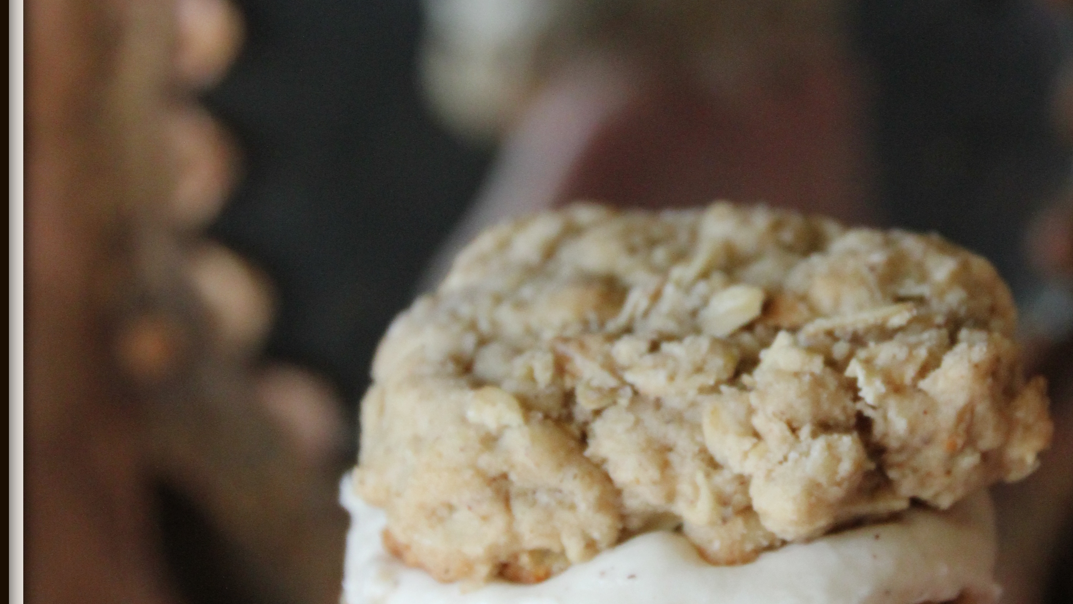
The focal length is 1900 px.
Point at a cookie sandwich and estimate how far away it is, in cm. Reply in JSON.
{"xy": [676, 483], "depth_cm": 14.8}
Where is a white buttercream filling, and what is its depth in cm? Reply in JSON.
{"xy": [664, 601], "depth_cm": 14.6}
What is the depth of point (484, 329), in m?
0.16
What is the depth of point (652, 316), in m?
0.16
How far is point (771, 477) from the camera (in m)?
0.14
